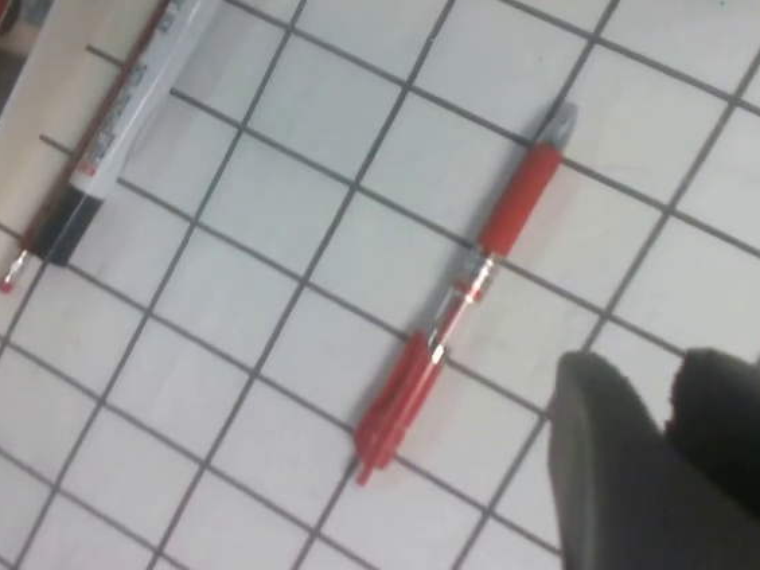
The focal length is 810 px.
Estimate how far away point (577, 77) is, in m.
0.275
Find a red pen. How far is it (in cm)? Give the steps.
Location: (462, 288)
Opposite edges: (360, 467), (569, 103)
Size in the image = sqrt((569 - 360)**2 + (467 - 103)**2) = 420 px
Real size ~ 14.5 cm
Depth = focal length * real size / size in the image = 810 * 14.5 / 420 = 28.0 cm
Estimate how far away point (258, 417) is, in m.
0.304
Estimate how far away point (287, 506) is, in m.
0.301
